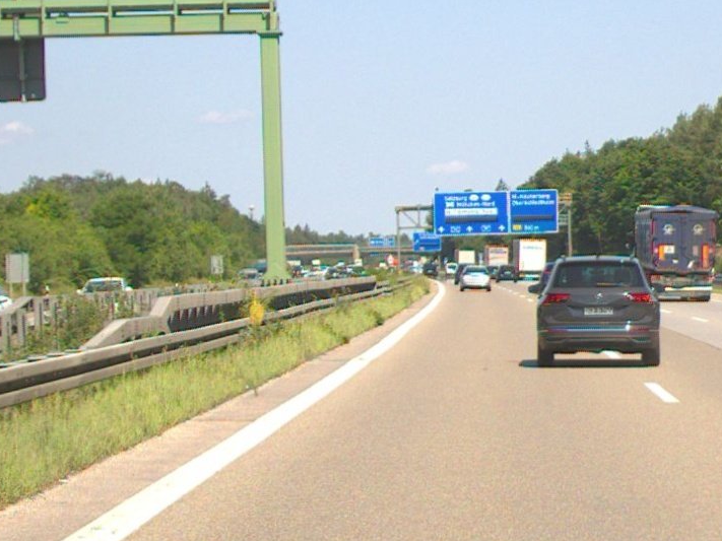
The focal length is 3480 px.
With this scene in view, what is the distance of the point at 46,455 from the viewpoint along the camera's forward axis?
23.7 m

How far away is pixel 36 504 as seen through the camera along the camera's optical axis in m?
21.7

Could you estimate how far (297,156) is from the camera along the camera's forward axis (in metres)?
79.4

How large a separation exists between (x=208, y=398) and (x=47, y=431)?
9.68 m

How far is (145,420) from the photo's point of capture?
98.5ft

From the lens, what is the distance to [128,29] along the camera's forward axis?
79684mm

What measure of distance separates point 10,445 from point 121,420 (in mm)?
3757

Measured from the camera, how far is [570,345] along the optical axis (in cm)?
4876

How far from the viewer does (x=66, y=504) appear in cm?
2271

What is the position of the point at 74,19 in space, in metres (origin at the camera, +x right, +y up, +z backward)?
(-6.50, 5.67, -79.70)

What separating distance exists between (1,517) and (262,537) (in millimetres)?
1498

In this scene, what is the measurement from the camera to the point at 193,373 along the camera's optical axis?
37.6 m

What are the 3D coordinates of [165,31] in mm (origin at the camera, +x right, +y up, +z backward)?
(-4445, 5387, -79658)

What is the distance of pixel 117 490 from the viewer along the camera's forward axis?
24.4 meters

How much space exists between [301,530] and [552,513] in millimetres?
2201

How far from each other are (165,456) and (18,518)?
26.9 ft

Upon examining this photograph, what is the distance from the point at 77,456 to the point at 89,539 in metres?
4.77

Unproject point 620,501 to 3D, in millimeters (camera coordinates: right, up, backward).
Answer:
(1751, -1548, -23367)
